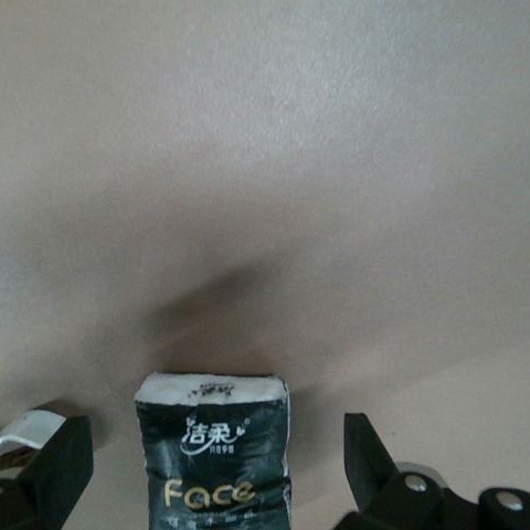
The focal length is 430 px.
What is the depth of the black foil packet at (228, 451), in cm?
15.4
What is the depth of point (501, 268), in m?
0.164
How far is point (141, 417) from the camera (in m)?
0.151
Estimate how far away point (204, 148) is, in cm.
15.0
